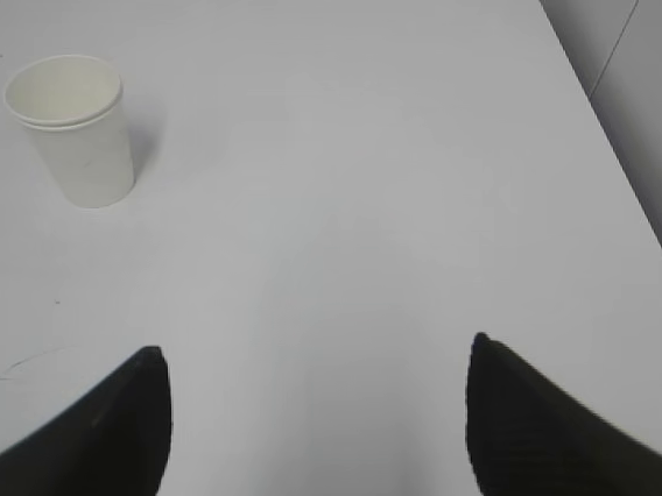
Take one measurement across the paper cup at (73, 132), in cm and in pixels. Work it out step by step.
Actual size ≈ 6.2 cm
Edges: (40, 154), (120, 102)
Apparent size = √((120 - 40)² + (154 - 102)²) = 95 px
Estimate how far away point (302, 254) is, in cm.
41.8
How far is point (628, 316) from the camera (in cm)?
39.8
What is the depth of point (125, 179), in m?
0.431
